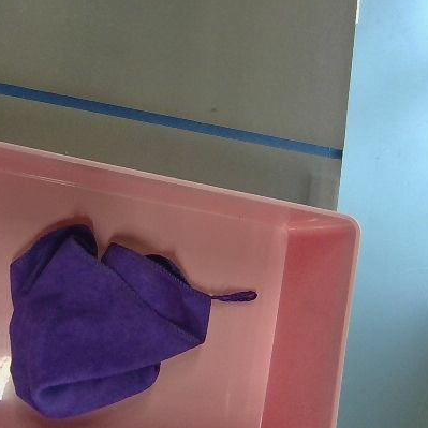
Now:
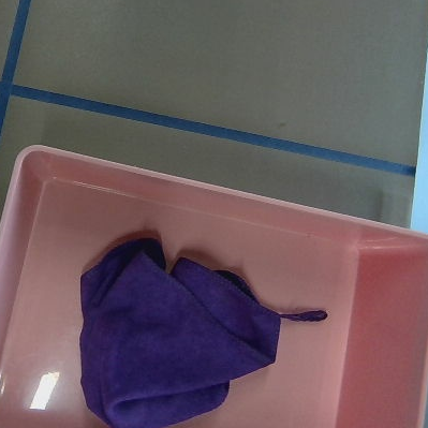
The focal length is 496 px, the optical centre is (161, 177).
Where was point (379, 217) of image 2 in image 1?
[307, 198]
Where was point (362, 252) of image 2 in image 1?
[290, 233]
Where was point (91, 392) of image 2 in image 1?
[20, 379]
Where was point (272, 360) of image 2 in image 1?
[202, 341]
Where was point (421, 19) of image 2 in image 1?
[348, 6]
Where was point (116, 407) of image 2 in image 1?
[42, 393]
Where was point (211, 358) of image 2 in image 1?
[141, 341]
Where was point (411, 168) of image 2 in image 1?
[338, 151]
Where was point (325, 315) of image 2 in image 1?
[255, 295]
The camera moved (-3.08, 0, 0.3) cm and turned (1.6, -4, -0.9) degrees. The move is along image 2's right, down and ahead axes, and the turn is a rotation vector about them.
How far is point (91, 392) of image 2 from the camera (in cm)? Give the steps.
Same point in image 1: (20, 379)
Lens distortion: small
With the camera's turn undone = (20, 379) rotated by (-1.6, 4, 0.9) degrees = (52, 390)
Parallax in x = 52 - 91 = -39 px
Pixels from centre = 52 - 161 = -109 px
Depth = (focal length * move right - pixels from centre * move ahead) / parallax = (496 * (-3.08) - (-109) * 0.3) / (-39) = (-1527.68 - (-32.7)) / (-39) = -1494.98 / (-39) = 38.3 cm
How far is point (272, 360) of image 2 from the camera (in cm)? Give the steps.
Same point in image 1: (202, 341)
Lens distortion: small
With the camera's turn undone = (202, 341) rotated by (-1.6, 4, 0.9) degrees = (235, 359)
Parallax in x = 235 - 272 = -37 px
Pixels from centre = 235 - 161 = 74 px
Depth = (focal length * move right - pixels from centre * move ahead) / parallax = (496 * (-3.08) - 74 * 0.3) / (-37) = (-1527.68 - 22.2) / (-37) = -1549.88 / (-37) = 41.9 cm
